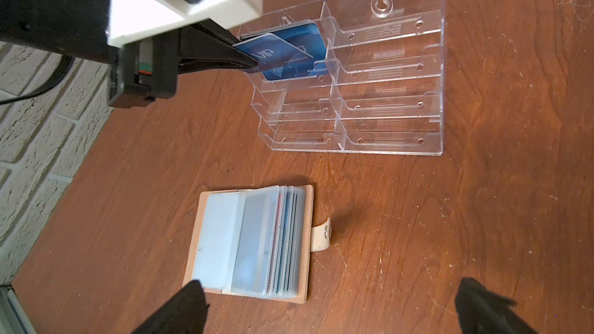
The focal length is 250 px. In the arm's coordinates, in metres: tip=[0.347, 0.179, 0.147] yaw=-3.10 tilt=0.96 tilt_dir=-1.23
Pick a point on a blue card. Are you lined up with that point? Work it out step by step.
Blue card: at (275, 54)
Where the gripper would land, going straight down: (400, 285)
Offset right in the picture ~ -0.088 m
Offset up in the picture ~ 0.193 m
Picture right, in the arm's axes = (cos(yaw), sin(yaw)) = (cos(-3.10), sin(-3.10)) = (-0.999, -0.042)
Picture up, in the arm's axes = (-sin(yaw), cos(yaw)) = (0.042, -0.999)
Move = offset right * picture right + offset up * picture up = -0.088 * (-0.999, -0.042) + 0.193 * (0.042, -0.999) = (0.096, -0.189) m
New position = tip + move = (0.347, 0.179) + (0.096, -0.189) = (0.443, -0.010) m
Length of the move = sqrt(0.096**2 + (-0.189)**2) = 0.212 m
Lined up (within 0.02 m)? 0.212 >= 0.02, so no
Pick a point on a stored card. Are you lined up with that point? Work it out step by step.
Stored card: at (302, 31)
Where the gripper would land, going straight down: (400, 285)
Offset right in the picture ~ -0.051 m
Offset up in the picture ~ 0.194 m
Picture right, in the arm's axes = (cos(yaw), sin(yaw)) = (cos(-3.10), sin(-3.10)) = (-0.999, -0.042)
Picture up, in the arm's axes = (-sin(yaw), cos(yaw)) = (0.042, -0.999)
Move = offset right * picture right + offset up * picture up = -0.051 * (-0.999, -0.042) + 0.194 * (0.042, -0.999) = (0.059, -0.192) m
New position = tip + move = (0.347, 0.179) + (0.059, -0.192) = (0.406, -0.013) m
Length of the move = sqrt(0.059**2 + (-0.192)**2) = 0.201 m
Lined up (within 0.02 m)? 0.201 >= 0.02, so no
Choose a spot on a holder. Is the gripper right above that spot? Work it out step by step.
Holder: at (218, 241)
Where the gripper would land, going straight down: (400, 285)
Offset right in the picture ~ -0.196 m
Offset up in the picture ~ 0.039 m
Picture right, in the arm's axes = (cos(yaw), sin(yaw)) = (cos(-3.10), sin(-3.10)) = (-0.999, -0.042)
Picture up, in the arm's axes = (-sin(yaw), cos(yaw)) = (0.042, -0.999)
Move = offset right * picture right + offset up * picture up = -0.196 * (-0.999, -0.042) + 0.039 * (0.042, -0.999) = (0.197, -0.031) m
New position = tip + move = (0.347, 0.179) + (0.197, -0.031) = (0.544, 0.148) m
Length of the move = sqrt(0.197**2 + (-0.031)**2) = 0.199 m
Lined up (within 0.02 m)? 0.199 >= 0.02, so no
